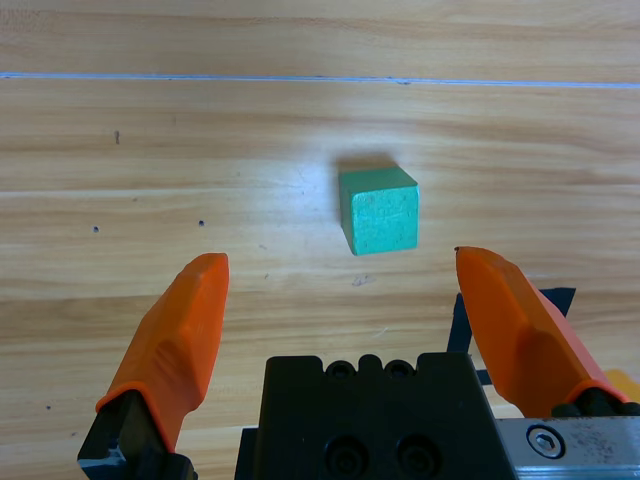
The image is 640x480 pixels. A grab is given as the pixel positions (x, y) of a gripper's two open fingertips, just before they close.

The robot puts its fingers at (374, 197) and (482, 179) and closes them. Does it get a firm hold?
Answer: No

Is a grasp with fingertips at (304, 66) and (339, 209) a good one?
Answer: No

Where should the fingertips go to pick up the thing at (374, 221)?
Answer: [[327, 240], [423, 169]]

